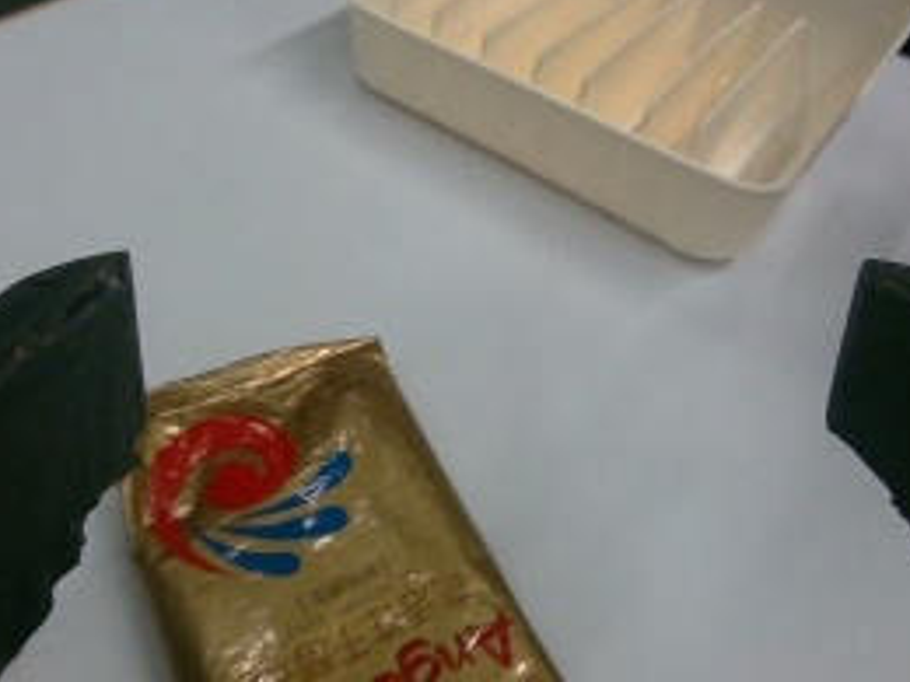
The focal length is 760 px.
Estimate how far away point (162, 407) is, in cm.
23.0
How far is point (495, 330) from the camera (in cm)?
29.2
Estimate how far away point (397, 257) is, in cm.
31.5
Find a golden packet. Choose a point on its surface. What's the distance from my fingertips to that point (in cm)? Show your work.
Where the fingertips would meet: pixel (481, 313), depth ≈ 11.4 cm
Golden packet: pixel (327, 578), depth ≈ 19.5 cm
Ahead = object depth - fingertip depth = 19.5 - 11.4 = 8.1 cm
Right of the fingertips ≈ -3.3 cm
Down from the fingertips ≈ 7.4 cm
Total distance = √(ahead² + right² + down²) = √(8.1² + (-3.3)² + 7.4²) = 11.5 cm
